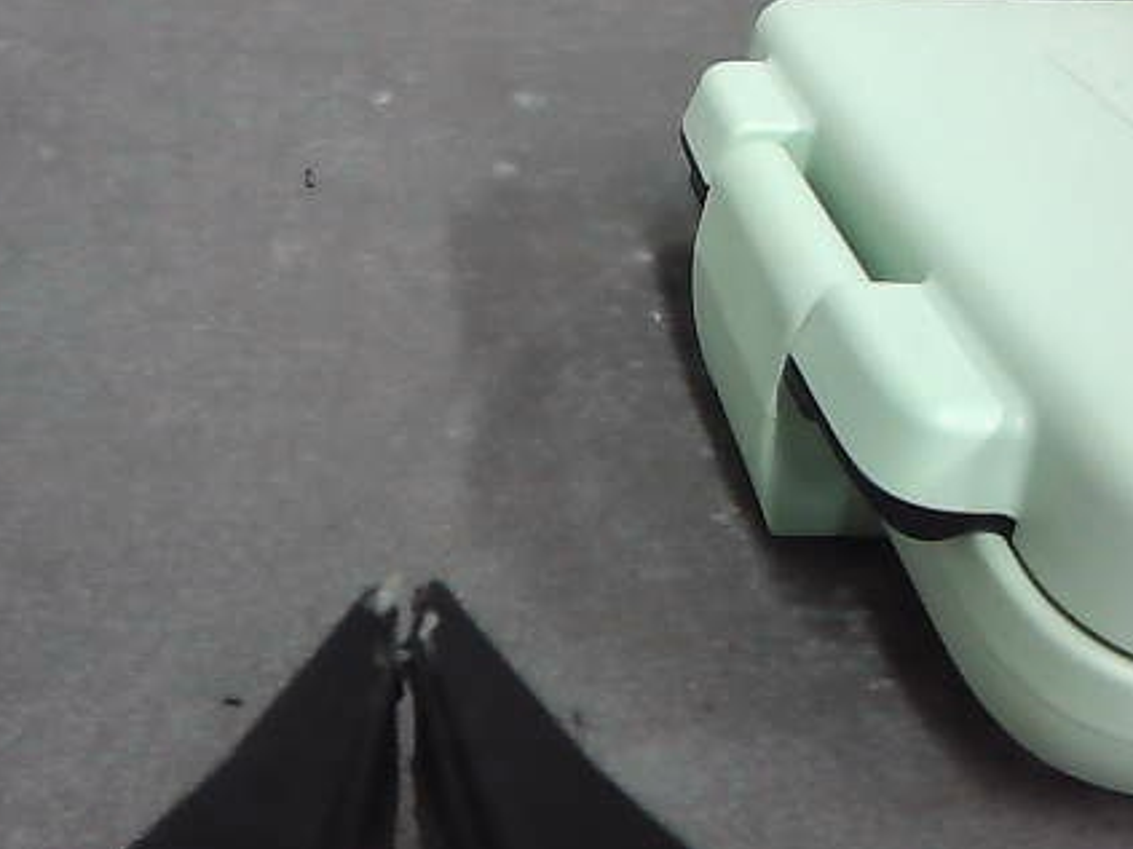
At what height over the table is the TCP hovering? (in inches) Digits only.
4.5
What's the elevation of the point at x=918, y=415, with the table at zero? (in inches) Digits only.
3.0
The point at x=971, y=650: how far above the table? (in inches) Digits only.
1.3
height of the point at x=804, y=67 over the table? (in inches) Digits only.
3.3
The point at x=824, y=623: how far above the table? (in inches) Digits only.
0.0
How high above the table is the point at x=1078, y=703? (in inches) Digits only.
1.7
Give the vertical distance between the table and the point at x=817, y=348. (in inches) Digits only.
2.6
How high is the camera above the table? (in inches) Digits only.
8.1
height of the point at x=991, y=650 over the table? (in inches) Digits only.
1.5
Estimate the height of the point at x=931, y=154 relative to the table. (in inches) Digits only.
3.4
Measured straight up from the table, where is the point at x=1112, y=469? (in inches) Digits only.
3.2
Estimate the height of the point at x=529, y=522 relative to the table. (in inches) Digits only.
0.0
